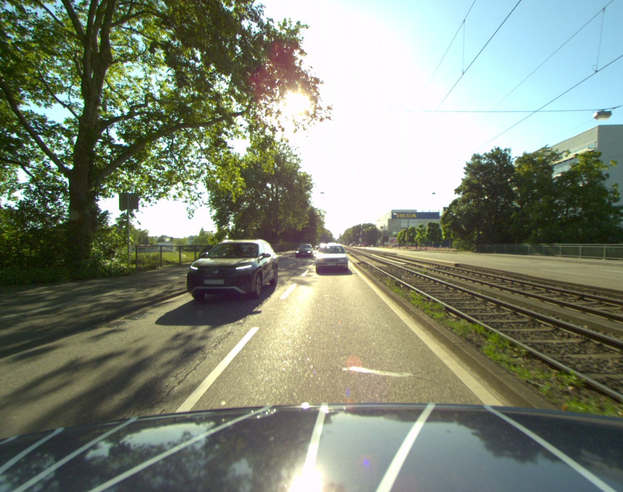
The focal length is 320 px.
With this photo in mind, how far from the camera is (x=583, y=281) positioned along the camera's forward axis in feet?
44.5

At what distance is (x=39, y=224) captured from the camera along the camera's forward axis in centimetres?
1357

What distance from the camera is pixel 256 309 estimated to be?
807 centimetres

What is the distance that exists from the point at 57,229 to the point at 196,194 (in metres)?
8.18

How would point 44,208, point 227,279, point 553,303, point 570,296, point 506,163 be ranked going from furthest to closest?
point 506,163, point 44,208, point 570,296, point 553,303, point 227,279

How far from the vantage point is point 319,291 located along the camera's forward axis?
10.6 meters

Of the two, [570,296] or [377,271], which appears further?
[377,271]

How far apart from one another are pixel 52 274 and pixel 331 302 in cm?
980

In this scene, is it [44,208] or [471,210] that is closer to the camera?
[44,208]

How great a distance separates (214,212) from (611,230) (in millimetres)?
50994

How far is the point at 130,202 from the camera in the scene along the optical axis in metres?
14.9

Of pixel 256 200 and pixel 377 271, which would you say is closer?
pixel 377 271

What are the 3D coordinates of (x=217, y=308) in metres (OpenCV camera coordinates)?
(-2.40, 1.61, 8.30)

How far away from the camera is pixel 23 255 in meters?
13.8

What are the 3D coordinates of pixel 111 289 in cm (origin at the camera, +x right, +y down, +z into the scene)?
(-644, 141, 1058)

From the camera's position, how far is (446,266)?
21.2 meters

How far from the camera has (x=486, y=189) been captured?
46.0m

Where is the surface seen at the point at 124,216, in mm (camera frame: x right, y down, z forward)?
(-9584, -1513, 16827)

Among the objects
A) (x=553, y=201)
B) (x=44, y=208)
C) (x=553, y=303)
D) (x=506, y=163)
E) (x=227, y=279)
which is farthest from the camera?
(x=506, y=163)

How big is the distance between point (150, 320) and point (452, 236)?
5492cm

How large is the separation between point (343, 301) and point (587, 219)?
37.5 meters

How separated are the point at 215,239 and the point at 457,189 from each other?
1664 inches

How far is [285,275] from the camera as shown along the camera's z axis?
1597 centimetres
